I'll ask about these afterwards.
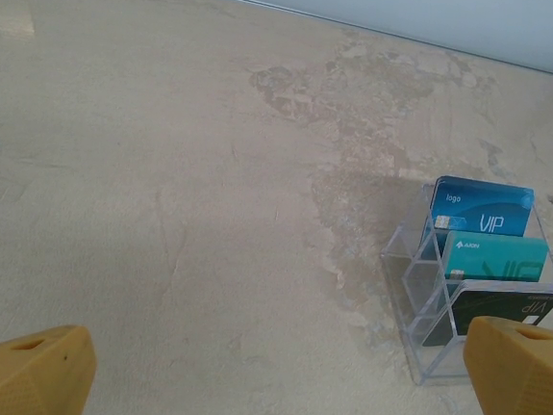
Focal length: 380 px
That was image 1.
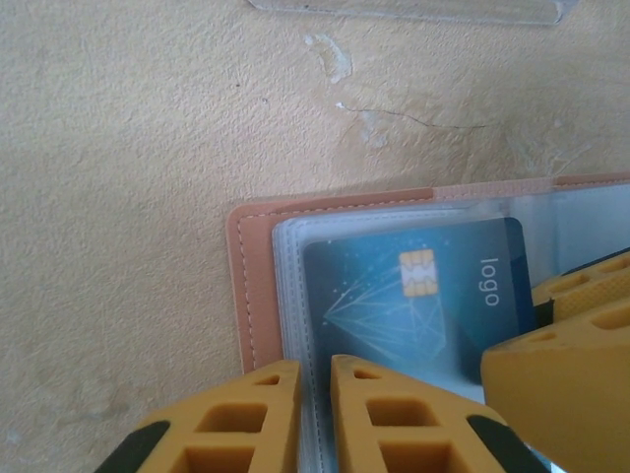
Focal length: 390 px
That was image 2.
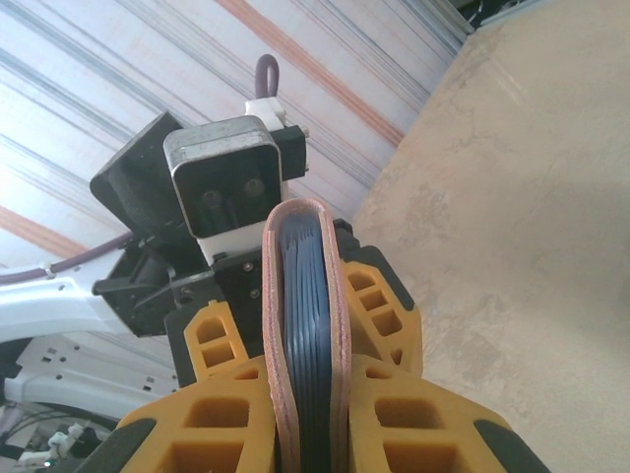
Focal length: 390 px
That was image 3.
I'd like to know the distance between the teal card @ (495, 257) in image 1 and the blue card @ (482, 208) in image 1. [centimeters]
Around 3.5 centimetres.
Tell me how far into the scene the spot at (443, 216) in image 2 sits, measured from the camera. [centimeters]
Around 10.3 centimetres.
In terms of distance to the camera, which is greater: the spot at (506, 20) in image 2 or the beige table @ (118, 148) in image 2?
The spot at (506, 20) in image 2.
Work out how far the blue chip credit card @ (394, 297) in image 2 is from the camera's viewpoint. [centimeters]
Around 9.6 centimetres.
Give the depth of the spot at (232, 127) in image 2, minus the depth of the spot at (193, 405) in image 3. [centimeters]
2.7 centimetres.
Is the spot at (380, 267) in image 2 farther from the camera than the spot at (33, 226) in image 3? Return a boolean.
False
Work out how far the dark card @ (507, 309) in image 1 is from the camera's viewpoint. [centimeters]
Around 24.7 centimetres.
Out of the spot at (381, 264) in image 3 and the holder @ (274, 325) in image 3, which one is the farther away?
The spot at (381, 264) in image 3.
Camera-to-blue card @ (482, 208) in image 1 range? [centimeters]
Around 26.7 centimetres.
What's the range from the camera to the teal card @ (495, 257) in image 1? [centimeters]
Around 25.8 centimetres.
